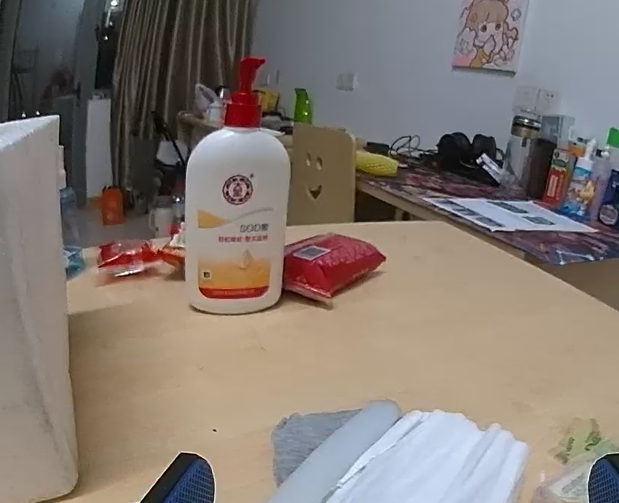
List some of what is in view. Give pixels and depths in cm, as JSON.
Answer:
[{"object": "red wipes pack", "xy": [332, 264], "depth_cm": 39.4}, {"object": "grey cloth", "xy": [303, 439], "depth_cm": 20.4}, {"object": "pale translucent bar", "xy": [317, 482], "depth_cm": 17.8}, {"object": "pump lotion bottle", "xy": [237, 213], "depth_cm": 33.0}, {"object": "round wooden table", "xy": [470, 330], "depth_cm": 36.4}]

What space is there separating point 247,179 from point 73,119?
3608 millimetres

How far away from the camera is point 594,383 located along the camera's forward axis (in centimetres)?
29.2

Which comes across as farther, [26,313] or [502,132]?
[502,132]

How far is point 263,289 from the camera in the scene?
35.9 cm

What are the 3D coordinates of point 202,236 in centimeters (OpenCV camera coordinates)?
(-8.1, -1.3, 33.5)

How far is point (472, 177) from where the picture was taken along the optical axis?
1.210 meters

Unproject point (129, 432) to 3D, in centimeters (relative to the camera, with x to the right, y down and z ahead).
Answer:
(-10.5, 9.5, 22.4)

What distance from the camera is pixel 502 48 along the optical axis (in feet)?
4.166

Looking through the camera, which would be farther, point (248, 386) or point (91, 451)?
point (248, 386)

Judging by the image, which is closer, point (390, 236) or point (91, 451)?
point (91, 451)

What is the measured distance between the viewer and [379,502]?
15.4 centimetres

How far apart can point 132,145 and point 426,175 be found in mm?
2453

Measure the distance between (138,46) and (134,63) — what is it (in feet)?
0.449

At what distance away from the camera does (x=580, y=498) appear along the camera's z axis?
13.8cm

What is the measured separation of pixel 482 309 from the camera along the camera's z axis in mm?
406

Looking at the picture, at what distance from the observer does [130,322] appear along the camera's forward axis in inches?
13.31

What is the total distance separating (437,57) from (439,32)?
0.108 metres
